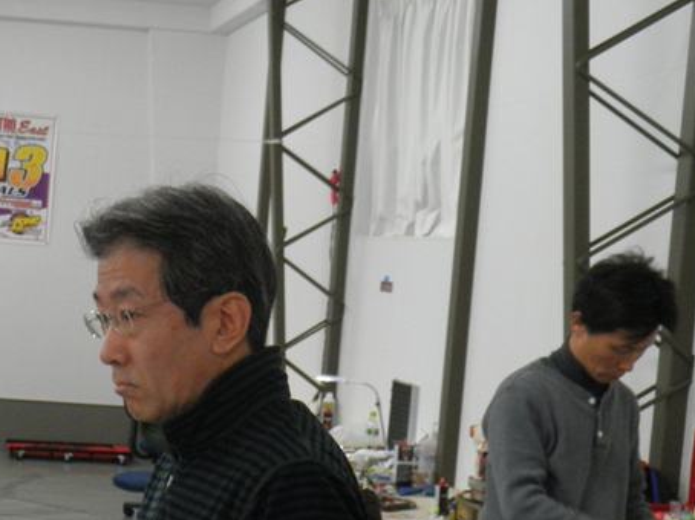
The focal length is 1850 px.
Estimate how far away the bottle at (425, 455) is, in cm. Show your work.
Edge pixels: (426, 434), (426, 485)
Real size ~ 19.4 cm
Apparent size = 485 - 434 = 51 px
Depth = focal length * real size / apparent size = 1850 * 19.4 / 51 = 703.7 cm
